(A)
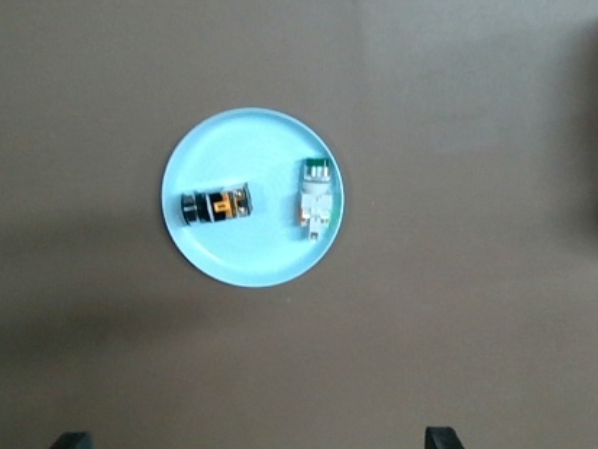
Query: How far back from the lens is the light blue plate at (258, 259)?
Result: Roughly 603 millimetres
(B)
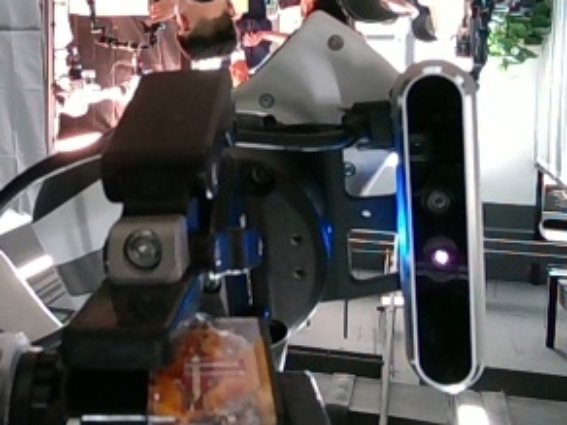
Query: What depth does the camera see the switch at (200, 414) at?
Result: Roughly 141 millimetres
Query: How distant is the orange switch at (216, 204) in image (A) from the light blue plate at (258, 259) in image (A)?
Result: Roughly 84 millimetres
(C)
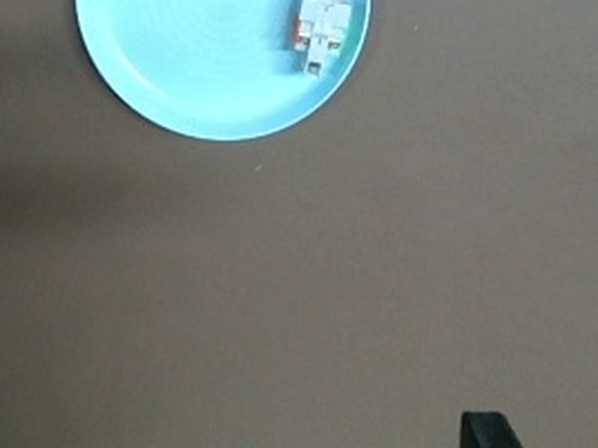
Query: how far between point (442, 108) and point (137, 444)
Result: Roughly 344 millimetres
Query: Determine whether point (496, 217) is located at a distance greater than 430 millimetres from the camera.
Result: Yes
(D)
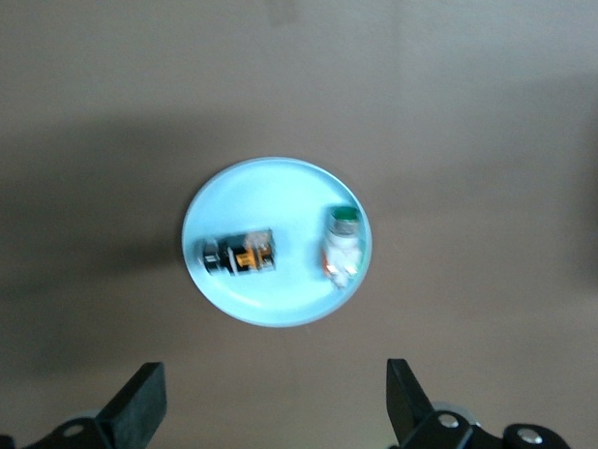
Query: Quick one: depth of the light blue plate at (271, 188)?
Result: Roughly 361 millimetres
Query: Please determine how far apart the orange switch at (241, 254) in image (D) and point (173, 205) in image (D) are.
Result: Roughly 83 millimetres
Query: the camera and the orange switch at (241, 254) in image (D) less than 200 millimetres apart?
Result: No
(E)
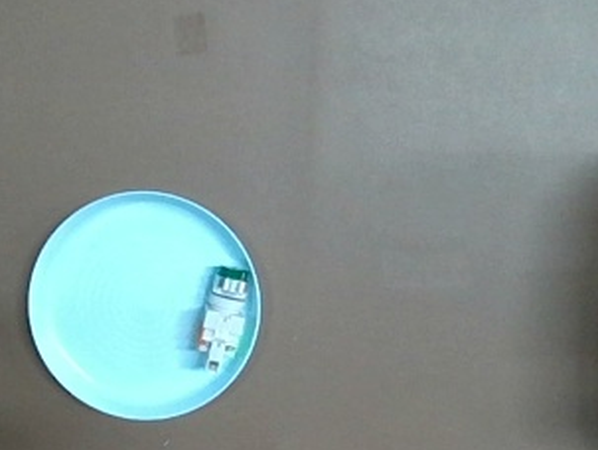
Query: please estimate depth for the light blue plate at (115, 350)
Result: Roughly 607 millimetres
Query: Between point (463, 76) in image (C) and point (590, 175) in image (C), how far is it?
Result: Roughly 114 millimetres
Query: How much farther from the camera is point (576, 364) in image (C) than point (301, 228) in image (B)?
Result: 380 millimetres
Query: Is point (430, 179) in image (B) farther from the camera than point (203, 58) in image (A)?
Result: No
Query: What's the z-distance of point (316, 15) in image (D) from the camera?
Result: Roughly 307 millimetres
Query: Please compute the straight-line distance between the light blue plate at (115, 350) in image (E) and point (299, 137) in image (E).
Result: Roughly 225 millimetres
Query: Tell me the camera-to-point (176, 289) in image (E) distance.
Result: Roughly 611 millimetres
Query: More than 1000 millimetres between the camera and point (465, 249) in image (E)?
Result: No
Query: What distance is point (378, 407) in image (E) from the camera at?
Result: Roughly 640 millimetres
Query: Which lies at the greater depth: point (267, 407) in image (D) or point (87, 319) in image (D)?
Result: Point (267, 407) in image (D)
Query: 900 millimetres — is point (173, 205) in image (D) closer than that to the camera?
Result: Yes
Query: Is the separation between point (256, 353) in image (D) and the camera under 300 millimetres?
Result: No
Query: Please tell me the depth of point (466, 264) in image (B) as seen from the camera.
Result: Roughly 235 millimetres
